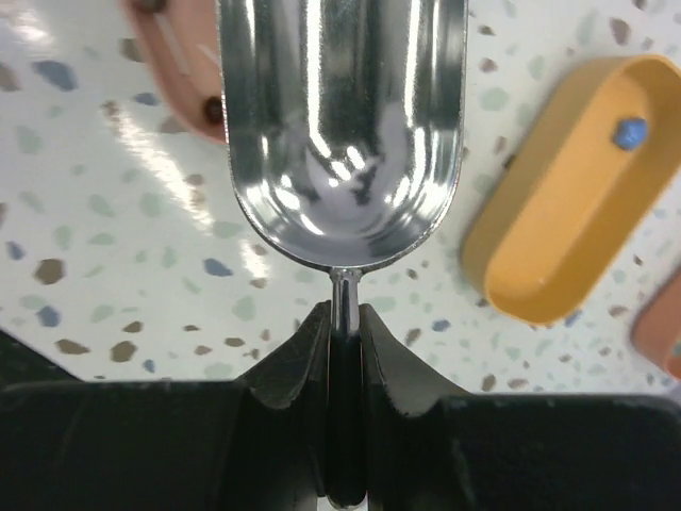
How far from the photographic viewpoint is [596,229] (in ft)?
1.078

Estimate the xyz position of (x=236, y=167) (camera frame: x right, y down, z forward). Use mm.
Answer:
(-30, -25, 113)

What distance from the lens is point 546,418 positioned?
33 millimetres

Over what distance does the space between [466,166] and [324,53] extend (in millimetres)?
211

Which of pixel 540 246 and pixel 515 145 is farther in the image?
pixel 540 246

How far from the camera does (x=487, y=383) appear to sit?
1.307ft

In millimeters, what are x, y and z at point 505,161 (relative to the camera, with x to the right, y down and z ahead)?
(113, -73, 301)

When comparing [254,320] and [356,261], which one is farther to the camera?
[254,320]

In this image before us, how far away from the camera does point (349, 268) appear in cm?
11.7

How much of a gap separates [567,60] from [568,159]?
0.068 m

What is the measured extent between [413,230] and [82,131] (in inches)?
8.06

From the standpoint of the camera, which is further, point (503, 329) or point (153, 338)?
point (503, 329)

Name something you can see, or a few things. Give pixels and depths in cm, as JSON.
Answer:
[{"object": "yellow-orange tray", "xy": [554, 233], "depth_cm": 33.6}, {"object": "metal scoop", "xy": [341, 129], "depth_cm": 11.0}]

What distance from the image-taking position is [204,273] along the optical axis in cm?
27.7

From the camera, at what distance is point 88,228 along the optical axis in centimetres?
24.6

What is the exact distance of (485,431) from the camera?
0.105ft

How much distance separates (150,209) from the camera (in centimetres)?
25.1

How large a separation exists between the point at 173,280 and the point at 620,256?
37.4 centimetres
